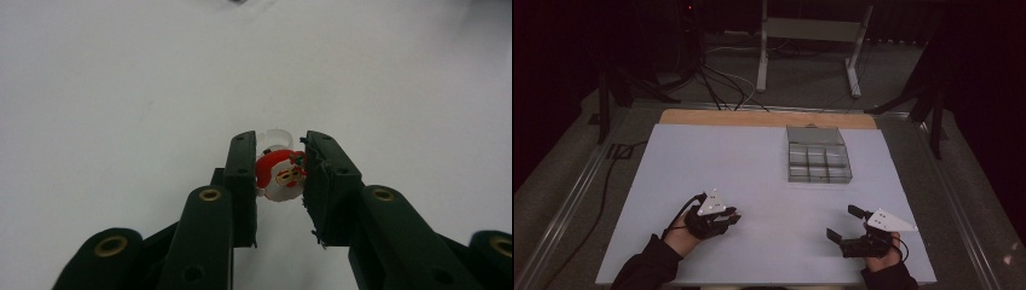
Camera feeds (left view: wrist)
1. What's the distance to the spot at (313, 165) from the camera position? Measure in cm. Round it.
about 9 cm
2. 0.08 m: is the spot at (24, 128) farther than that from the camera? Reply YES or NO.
YES
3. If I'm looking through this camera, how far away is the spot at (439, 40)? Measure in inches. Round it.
about 9 in
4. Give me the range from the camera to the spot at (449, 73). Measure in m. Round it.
about 0.20 m
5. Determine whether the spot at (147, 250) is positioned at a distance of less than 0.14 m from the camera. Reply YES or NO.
YES
